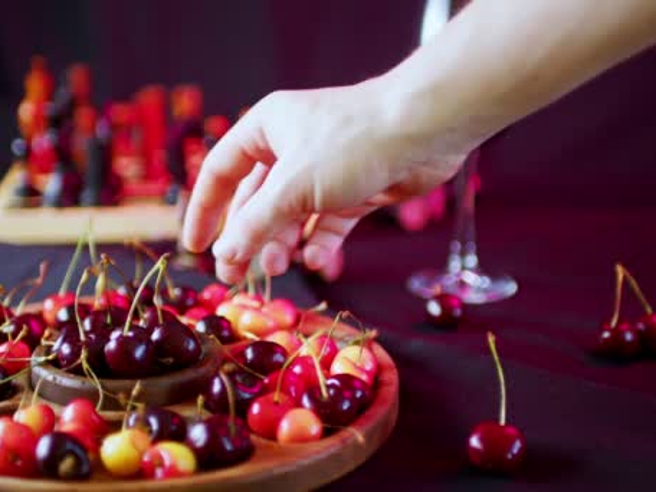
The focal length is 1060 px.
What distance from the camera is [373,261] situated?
1.14m

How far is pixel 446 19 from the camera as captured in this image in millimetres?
845

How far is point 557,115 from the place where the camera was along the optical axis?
5.40ft

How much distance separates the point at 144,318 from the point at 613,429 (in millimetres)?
299

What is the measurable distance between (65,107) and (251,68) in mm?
494

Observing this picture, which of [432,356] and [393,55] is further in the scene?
[393,55]

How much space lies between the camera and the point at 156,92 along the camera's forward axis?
5.64 feet

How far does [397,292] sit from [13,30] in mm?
1191

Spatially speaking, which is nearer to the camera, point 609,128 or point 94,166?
point 94,166

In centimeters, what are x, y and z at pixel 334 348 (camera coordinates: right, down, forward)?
(0, 7, 71)

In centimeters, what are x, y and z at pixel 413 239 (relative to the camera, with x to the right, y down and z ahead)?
(10, -1, 125)

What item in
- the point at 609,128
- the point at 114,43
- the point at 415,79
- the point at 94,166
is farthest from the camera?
the point at 114,43

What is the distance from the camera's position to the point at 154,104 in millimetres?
1686

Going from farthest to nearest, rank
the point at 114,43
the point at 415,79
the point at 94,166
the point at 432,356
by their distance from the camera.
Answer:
the point at 114,43, the point at 94,166, the point at 432,356, the point at 415,79

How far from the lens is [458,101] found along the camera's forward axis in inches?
22.1

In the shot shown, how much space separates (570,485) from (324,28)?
135 centimetres

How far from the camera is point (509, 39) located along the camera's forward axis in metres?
0.54

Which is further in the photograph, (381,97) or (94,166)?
(94,166)

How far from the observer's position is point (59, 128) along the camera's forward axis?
57.6 inches

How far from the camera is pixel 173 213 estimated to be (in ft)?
4.22

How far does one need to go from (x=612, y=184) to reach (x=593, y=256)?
0.44m

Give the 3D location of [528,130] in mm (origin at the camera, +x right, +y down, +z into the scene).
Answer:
(317, -183, 1680)

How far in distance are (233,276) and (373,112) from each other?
0.17 metres
